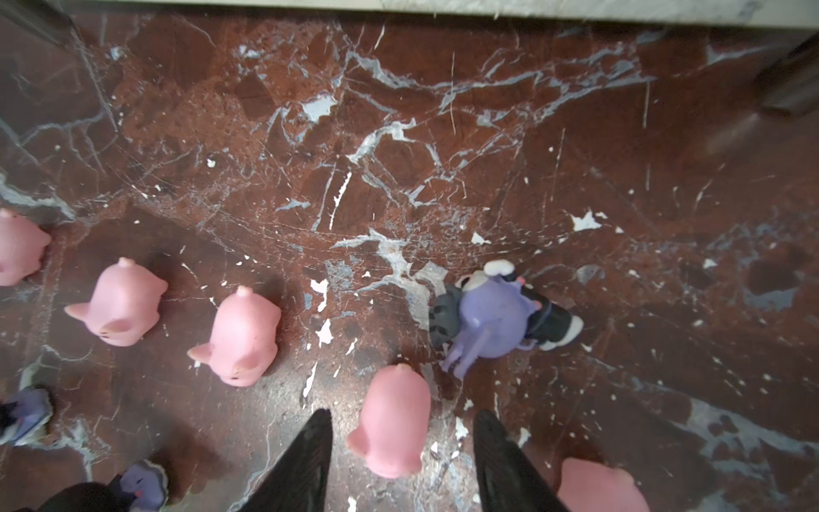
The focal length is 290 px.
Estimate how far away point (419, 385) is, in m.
0.13
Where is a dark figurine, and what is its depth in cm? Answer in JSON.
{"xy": [487, 313], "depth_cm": 11.2}
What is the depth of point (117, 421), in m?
0.18
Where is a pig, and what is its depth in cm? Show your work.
Position in the image: (388, 440)
Edge pixels: (362, 406), (426, 435)
Size in pixels = sqrt((426 - 362)^2 + (435 - 406)^2) = 70 px
Real size ≈ 3.0 cm
Depth = focal length * real size / size in pixels = 290 * 3.0 / 70 = 12.4 cm
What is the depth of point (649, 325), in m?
0.13
